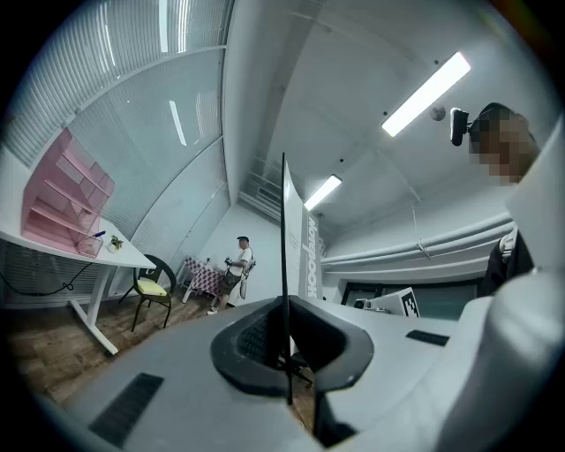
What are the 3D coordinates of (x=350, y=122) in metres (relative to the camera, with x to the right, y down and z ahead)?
(0.958, -1.521, 1.512)

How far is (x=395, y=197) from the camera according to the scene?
6.855ft

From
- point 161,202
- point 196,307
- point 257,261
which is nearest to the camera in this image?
point 161,202

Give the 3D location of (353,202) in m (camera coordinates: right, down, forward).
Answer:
(1.543, -0.547, 2.724)

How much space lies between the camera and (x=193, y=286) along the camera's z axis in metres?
1.91

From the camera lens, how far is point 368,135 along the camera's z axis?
5.030ft

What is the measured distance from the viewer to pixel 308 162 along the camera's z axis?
8.139 ft

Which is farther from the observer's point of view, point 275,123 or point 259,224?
point 259,224

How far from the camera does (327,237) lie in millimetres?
3826

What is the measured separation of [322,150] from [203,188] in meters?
2.08

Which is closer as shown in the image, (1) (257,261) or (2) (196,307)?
(2) (196,307)

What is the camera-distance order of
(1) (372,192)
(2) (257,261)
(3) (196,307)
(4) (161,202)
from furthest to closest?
(2) (257,261) → (1) (372,192) → (3) (196,307) → (4) (161,202)

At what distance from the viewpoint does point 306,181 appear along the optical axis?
2.90 meters

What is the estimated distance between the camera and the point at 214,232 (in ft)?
9.83

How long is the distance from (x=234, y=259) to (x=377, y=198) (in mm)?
3370

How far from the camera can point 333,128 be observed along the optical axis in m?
1.71

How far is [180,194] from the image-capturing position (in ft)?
4.49

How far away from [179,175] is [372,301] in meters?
1.77

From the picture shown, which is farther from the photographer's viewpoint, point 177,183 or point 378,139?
point 378,139

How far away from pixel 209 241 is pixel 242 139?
7.464ft

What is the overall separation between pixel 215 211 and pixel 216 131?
165.3cm

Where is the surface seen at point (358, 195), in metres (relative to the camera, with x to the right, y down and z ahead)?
(1.563, -0.662, 2.522)

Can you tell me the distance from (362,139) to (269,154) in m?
1.84
